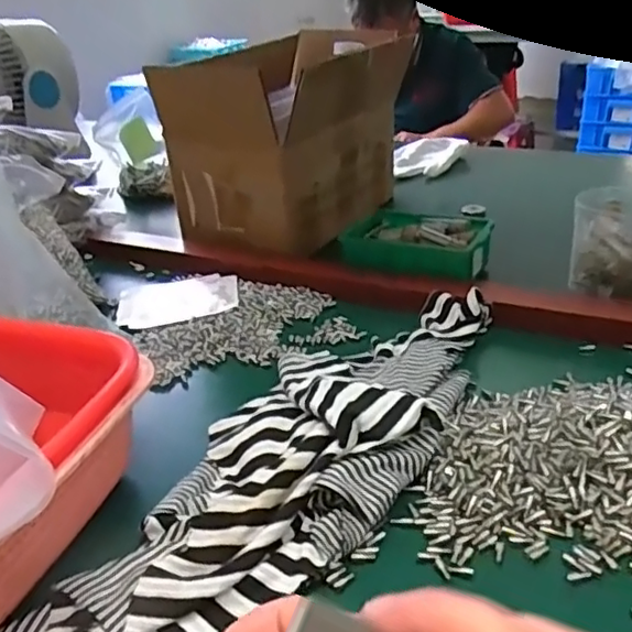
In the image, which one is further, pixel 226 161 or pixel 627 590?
pixel 226 161

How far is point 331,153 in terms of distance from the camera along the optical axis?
0.783 metres

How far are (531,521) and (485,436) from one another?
68 mm

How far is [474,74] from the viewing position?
1.862 metres

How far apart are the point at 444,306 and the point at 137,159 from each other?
628mm

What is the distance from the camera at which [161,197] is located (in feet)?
3.378

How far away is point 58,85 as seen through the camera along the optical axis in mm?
1108

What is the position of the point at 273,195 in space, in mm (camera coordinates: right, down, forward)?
(-47, -132, 741)

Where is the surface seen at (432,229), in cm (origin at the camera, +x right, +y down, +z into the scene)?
(12.0, -8.9, 69.6)

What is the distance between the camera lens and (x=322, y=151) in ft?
2.510

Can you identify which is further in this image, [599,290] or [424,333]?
[599,290]

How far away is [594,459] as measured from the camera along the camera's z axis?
0.422 metres

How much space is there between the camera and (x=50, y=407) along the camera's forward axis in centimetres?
45.4

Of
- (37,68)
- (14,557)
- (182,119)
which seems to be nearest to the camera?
(14,557)

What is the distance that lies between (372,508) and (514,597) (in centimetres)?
9.0

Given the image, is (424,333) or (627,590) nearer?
(627,590)

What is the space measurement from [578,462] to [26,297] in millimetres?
420

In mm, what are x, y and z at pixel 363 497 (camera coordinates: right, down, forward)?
(28, 107, 400)

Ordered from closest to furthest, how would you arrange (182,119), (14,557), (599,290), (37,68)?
1. (14,557)
2. (599,290)
3. (182,119)
4. (37,68)

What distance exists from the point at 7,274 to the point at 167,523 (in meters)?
0.246

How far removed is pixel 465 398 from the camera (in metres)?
0.519

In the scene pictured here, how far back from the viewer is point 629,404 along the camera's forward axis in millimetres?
463

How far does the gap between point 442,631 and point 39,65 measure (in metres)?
1.144
